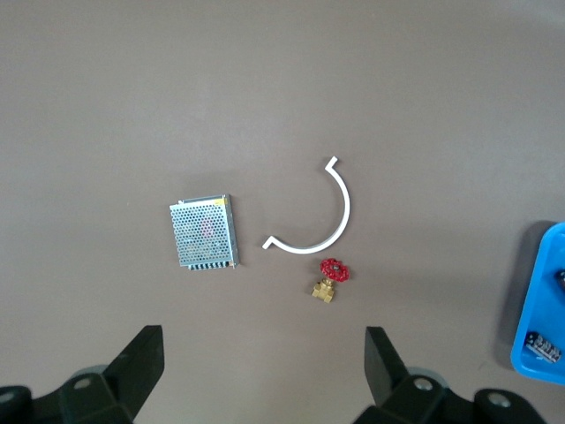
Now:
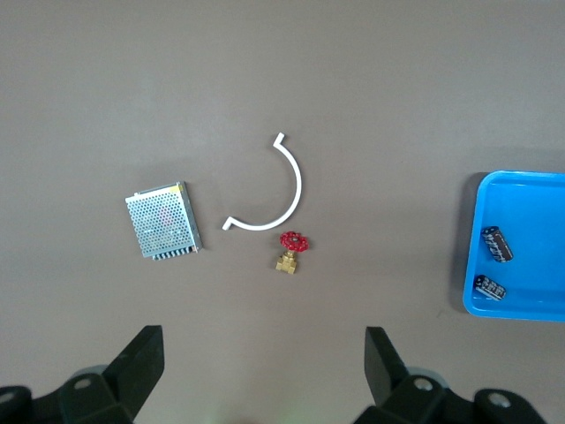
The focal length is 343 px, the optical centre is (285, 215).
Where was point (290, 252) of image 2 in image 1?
[328, 280]
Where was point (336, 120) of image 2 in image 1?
[394, 149]
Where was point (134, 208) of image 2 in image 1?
[177, 216]
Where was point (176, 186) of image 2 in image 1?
[221, 199]
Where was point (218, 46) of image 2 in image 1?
[280, 62]
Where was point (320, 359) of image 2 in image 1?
[346, 395]
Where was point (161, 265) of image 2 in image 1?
[196, 276]
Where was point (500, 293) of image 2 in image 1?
[555, 356]
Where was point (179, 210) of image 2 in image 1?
[221, 224]
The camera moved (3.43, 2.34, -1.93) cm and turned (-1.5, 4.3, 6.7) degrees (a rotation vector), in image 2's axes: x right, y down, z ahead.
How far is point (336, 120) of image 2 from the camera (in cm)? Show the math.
Same point in image 1: (394, 149)
Lens distortion: small
With the camera's turn undone = (394, 149) rotated by (1.5, -4.3, -6.7) degrees = (358, 130)
Disparity in x = 358 - 336 = 22 px
Pixels from centre = 358 - 285 = 73 px
Depth = (focal length * move right - pixels from centre * move ahead) / disparity = (343 * 3.43 - 73 * (-1.93)) / 22 = (1176.49 - (-140.89)) / 22 = 1317.38 / 22 = 59.9 cm
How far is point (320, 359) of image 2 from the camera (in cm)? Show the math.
Same point in image 1: (346, 395)
Lens distortion: small
With the camera's turn undone = (346, 395) rotated by (1.5, -4.3, -6.7) degrees = (339, 375)
Disparity in x = 339 - 320 = 19 px
Pixels from centre = 339 - 285 = 54 px
Depth = (focal length * move right - pixels from centre * move ahead) / disparity = (343 * 3.43 - 54 * (-1.93)) / 19 = (1176.49 - (-104.22)) / 19 = 1280.71 / 19 = 67.4 cm
